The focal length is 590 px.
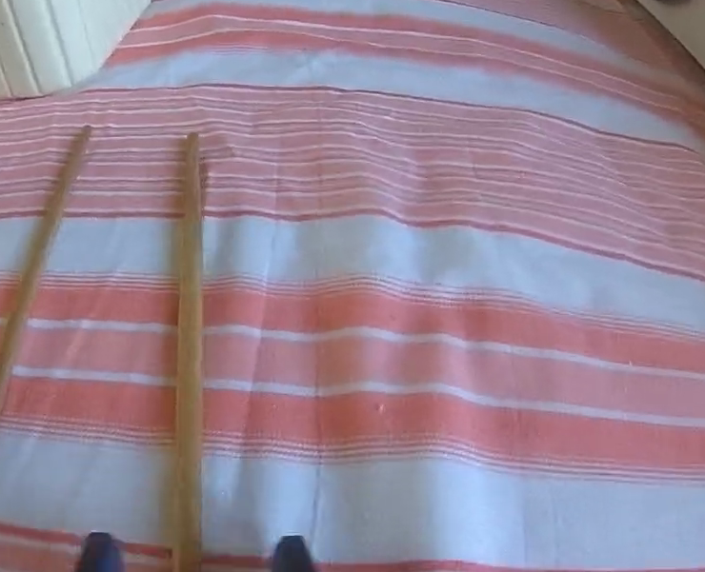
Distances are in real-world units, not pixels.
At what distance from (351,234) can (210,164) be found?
0.059 m

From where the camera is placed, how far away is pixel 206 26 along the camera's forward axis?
10.74 inches

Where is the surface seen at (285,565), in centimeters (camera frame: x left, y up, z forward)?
(1.1, -5.1, 9.8)

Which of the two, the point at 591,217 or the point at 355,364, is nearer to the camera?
the point at 355,364

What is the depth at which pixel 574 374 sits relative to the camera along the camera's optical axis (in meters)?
0.165

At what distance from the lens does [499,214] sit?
0.202 m

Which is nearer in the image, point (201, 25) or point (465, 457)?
point (465, 457)

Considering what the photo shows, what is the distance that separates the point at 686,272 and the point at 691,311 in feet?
0.063

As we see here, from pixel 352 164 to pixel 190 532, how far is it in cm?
13.8

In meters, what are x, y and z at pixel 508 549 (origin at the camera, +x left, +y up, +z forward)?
(-0.041, -0.061, 0.130)

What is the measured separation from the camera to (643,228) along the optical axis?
212mm

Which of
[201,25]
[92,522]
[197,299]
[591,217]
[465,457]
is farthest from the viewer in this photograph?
[201,25]

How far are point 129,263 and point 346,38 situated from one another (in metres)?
0.168

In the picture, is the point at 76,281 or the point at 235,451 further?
the point at 76,281

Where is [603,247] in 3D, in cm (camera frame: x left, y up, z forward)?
(-9.3, 1.7, 20.1)

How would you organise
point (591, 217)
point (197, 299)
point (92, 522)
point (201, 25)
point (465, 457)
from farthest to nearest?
point (201, 25), point (591, 217), point (197, 299), point (465, 457), point (92, 522)

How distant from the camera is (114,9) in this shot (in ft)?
0.822

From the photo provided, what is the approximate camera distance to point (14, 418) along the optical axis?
0.439 ft

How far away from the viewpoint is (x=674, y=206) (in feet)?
0.741

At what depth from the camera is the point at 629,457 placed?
0.493 feet

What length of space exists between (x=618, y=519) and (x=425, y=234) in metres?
0.104

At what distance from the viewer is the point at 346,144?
0.217 m

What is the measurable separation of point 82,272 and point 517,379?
134mm
